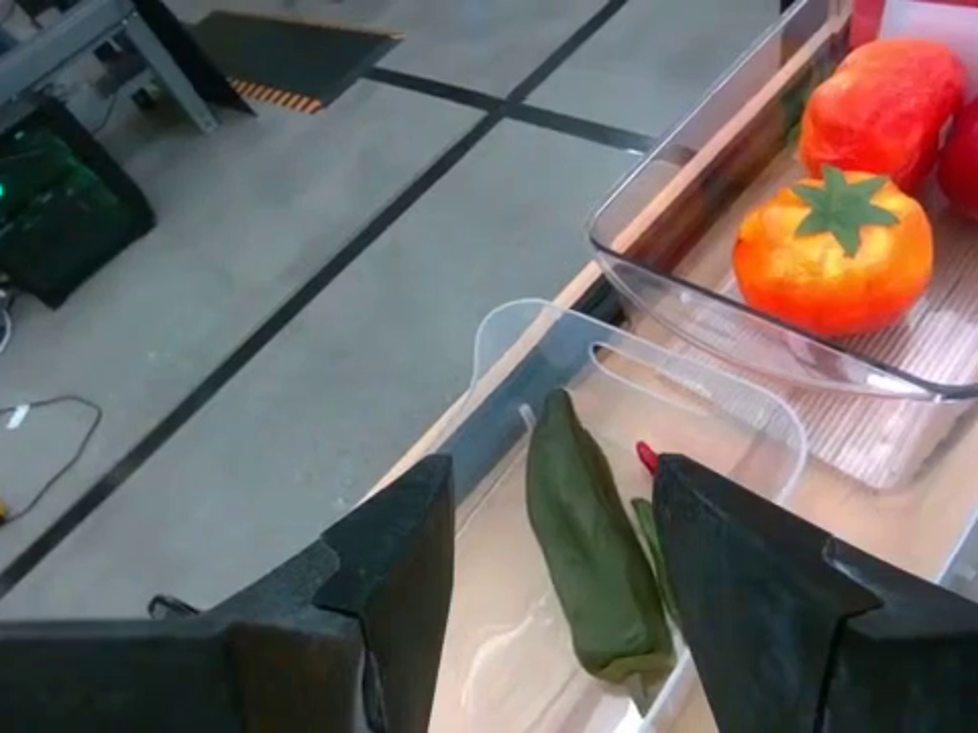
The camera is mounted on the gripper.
**Question:** From the camera's perspective, does the orange toy pepper at (x=836, y=249) sit right or left of the hand?
**Answer:** right

**Question:** In this wrist-camera shot, is the orange toy pepper at (x=836, y=249) to the right or the left of the dark green pepper at (x=589, y=548)?
**Answer:** right

**Question:** Which vertical direction in the image leads the gripper toward the orange toy pepper at (x=836, y=249)?
**Answer:** up

